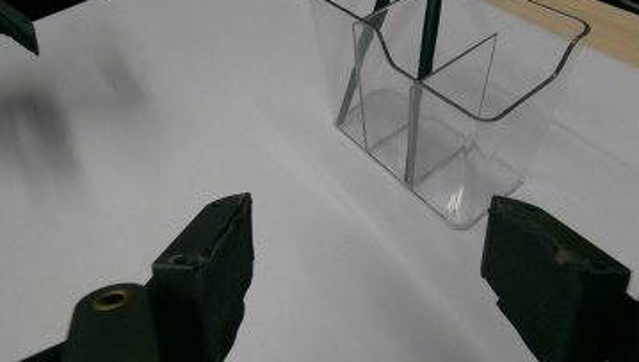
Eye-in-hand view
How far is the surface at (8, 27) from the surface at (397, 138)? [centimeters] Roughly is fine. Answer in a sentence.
A straight line from the surface at (8, 27) to the surface at (397, 138) would be 27 centimeters long.

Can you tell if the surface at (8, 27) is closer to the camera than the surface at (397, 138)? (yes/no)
no

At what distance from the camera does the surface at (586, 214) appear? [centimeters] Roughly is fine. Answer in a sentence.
The camera is separated from the surface at (586, 214) by 21 centimeters.

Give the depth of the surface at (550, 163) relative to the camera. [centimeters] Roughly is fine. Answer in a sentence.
In this image, the depth of the surface at (550, 163) is roughly 24 centimeters.

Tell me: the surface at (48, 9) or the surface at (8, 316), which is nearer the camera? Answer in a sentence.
Of the surface at (48, 9) and the surface at (8, 316), nearest the camera position is the surface at (8, 316).

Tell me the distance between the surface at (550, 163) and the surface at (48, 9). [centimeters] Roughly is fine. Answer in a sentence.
The segment joining the surface at (550, 163) and the surface at (48, 9) has a length of 60 centimeters.

